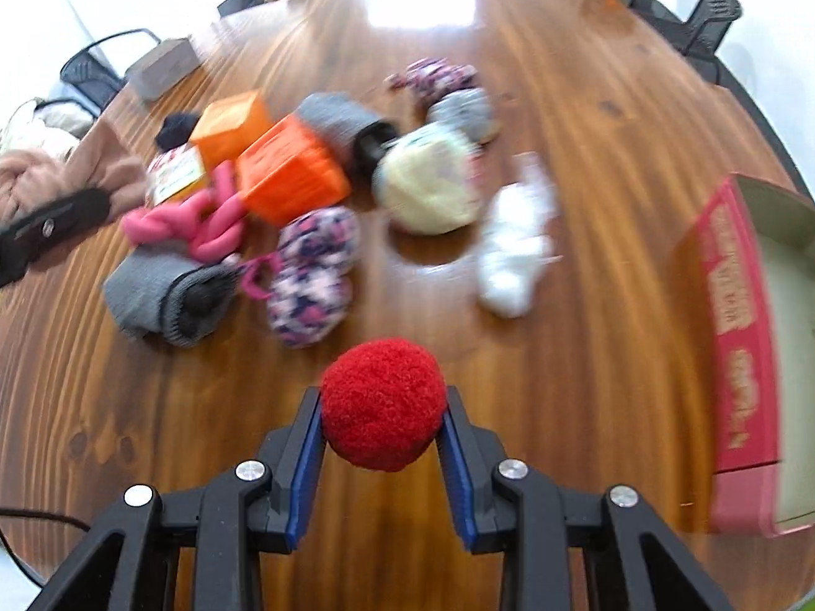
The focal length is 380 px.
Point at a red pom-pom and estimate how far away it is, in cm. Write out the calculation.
Pixel: (385, 388)
Opposite edges: (383, 339), (383, 470)
Span in the image = 470 - 339 = 131 px
Real span ≈ 3.8 cm
Distance = focal length × real span / span in the image = 380 × 3.8 / 131 = 11.0 cm
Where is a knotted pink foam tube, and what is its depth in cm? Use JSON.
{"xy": [213, 237], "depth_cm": 26.0}
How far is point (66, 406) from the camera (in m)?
0.23
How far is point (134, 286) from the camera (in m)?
0.22
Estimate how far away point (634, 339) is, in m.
0.19
